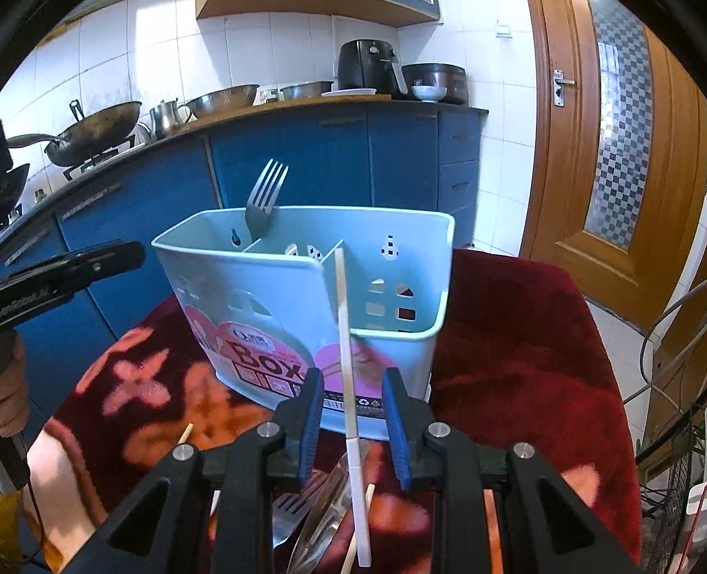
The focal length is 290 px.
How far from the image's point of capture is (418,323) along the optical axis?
0.188 metres

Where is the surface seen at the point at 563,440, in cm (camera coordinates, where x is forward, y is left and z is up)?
(15.3, -16.4, -11.6)

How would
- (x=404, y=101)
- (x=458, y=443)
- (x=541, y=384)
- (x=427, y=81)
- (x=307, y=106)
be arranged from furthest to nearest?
(x=427, y=81) → (x=404, y=101) → (x=307, y=106) → (x=541, y=384) → (x=458, y=443)

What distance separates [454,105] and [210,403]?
125.0 centimetres

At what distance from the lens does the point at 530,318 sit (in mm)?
271

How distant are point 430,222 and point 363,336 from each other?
0.072 m

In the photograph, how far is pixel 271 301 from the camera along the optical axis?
134 mm

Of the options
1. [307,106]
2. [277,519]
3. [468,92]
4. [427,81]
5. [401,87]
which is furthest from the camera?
[468,92]

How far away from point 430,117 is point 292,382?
109.1 centimetres

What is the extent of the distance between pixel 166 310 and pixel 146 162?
1.184 ft

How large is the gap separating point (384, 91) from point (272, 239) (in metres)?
1.069

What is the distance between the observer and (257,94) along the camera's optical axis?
3.005 ft

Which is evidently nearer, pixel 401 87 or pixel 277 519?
pixel 277 519

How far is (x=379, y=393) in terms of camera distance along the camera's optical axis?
154 millimetres

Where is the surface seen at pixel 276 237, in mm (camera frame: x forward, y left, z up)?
(194, 54, 35)

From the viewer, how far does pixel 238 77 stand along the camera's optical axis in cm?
85.1

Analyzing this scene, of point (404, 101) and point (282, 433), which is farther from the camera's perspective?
point (404, 101)

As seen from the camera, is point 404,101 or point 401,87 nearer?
point 404,101

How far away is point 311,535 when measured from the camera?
11.8 centimetres

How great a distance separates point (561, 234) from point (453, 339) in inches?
50.66

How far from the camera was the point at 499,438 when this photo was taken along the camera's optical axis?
169 millimetres

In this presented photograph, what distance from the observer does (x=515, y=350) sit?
0.238 metres

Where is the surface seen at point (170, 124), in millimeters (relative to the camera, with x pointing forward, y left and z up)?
(700, 607, 557)
